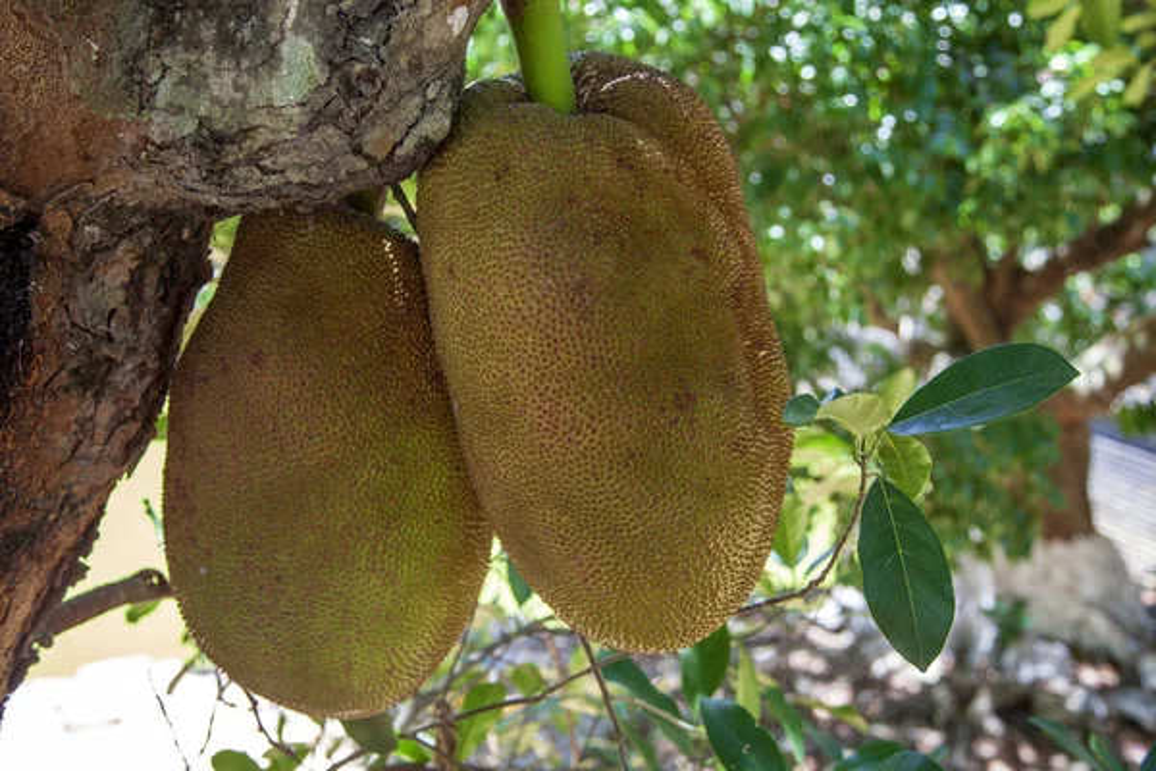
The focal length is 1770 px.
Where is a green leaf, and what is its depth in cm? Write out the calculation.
Pixel: (904, 575)
Edge pixels: (881, 480), (925, 669)
Size in the image = √((925 - 881)² + (669 - 480)²) = 194 px
Physical size ≈ 12.5 cm
Depth = focal length · physical size / size in the image = 1770 · 12.5 / 194 = 114.0 cm
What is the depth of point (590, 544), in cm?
119.4
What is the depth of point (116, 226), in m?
1.158
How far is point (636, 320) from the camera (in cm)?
118.6
